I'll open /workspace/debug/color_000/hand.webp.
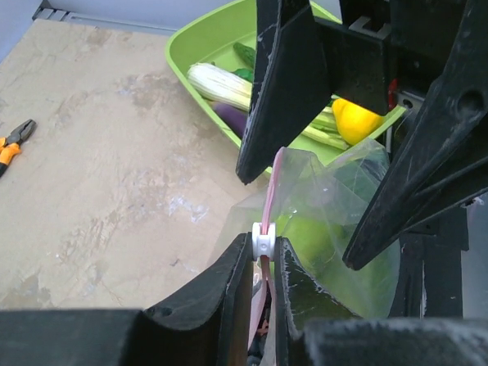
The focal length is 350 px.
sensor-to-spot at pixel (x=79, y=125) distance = 619 mm
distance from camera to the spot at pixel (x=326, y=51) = 182 mm
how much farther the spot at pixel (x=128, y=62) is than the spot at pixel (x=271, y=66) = 517 mm
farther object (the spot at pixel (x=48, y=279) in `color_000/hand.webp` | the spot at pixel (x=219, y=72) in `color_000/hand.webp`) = the spot at pixel (x=219, y=72) in `color_000/hand.webp`
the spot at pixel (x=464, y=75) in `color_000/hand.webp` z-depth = 104 mm
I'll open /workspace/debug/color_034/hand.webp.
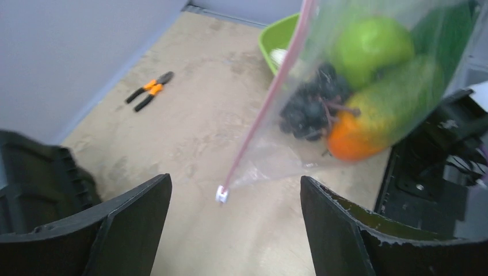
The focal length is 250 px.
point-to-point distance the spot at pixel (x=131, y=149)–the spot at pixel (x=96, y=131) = 119 mm
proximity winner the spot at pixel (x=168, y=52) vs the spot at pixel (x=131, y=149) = the spot at pixel (x=131, y=149)
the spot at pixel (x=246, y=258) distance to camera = 438 mm
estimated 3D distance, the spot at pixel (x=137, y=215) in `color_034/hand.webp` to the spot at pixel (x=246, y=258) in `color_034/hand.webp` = 385 mm
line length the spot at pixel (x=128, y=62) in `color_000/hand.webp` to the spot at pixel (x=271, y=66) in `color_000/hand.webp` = 589 mm
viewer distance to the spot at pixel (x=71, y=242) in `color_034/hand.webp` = 63 mm
